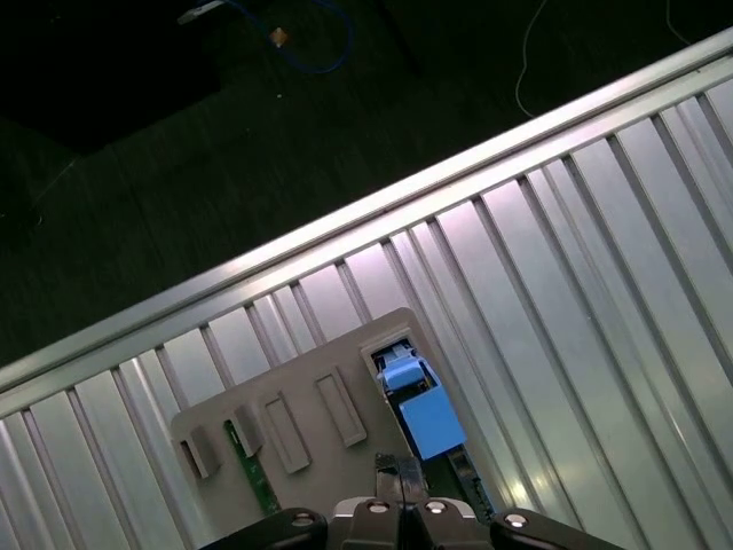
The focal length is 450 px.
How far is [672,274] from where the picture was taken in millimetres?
351

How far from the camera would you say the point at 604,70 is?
1.16 metres

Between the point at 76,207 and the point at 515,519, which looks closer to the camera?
the point at 515,519

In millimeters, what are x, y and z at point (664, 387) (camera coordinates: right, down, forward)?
(231, 83, 347)

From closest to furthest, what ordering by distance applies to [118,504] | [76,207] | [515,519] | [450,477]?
[515,519] → [450,477] → [118,504] → [76,207]

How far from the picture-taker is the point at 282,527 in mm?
98

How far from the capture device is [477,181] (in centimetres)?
35.8

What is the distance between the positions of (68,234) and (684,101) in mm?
1316

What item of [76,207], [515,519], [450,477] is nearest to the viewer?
[515,519]

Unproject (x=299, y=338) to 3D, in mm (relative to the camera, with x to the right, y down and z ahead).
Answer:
(-53, 45, 354)

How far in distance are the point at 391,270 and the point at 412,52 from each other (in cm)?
100.9

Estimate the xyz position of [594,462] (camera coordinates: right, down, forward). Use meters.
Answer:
(0.176, 0.140, 0.346)

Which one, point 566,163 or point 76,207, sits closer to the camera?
point 566,163

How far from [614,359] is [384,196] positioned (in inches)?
8.64

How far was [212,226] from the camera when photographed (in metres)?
1.16

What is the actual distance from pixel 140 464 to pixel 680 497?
16.47 inches

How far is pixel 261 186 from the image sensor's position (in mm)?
1161

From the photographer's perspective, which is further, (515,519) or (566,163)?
(566,163)

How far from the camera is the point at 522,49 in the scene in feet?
3.82

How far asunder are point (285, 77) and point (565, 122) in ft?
3.26

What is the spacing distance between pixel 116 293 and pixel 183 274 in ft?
0.61

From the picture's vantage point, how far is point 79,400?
357mm

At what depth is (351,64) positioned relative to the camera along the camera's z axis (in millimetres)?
1181
